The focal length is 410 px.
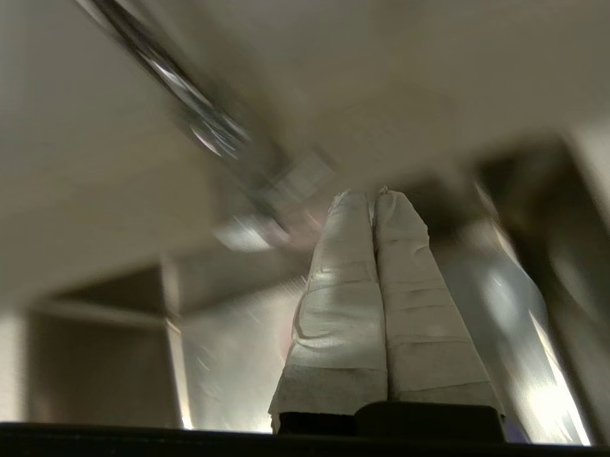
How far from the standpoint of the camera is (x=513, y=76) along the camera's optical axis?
0.34m

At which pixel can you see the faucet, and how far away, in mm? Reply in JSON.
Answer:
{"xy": [187, 108], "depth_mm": 267}

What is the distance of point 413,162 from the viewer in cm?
34.6

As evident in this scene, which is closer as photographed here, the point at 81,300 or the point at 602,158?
the point at 602,158

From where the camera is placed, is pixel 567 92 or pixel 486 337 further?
pixel 486 337

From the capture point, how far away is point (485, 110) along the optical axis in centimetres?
34.1

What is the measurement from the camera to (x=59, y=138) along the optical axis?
0.38 meters

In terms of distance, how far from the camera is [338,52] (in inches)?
13.76

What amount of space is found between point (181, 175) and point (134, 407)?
29.3cm

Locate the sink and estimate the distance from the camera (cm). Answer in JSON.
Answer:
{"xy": [239, 355], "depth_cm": 57.4}

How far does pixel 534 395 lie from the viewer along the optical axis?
1.479 feet

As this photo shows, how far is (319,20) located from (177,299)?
1.170 feet

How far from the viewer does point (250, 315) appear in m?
0.59

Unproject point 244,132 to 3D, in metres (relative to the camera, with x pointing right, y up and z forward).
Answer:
(-0.043, 0.068, 0.293)

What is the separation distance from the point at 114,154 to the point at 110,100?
68 millimetres

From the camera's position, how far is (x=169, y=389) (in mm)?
569

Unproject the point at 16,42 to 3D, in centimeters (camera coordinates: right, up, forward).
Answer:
(-20.0, 12.9, 29.4)

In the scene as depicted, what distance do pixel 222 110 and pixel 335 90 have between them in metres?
0.14
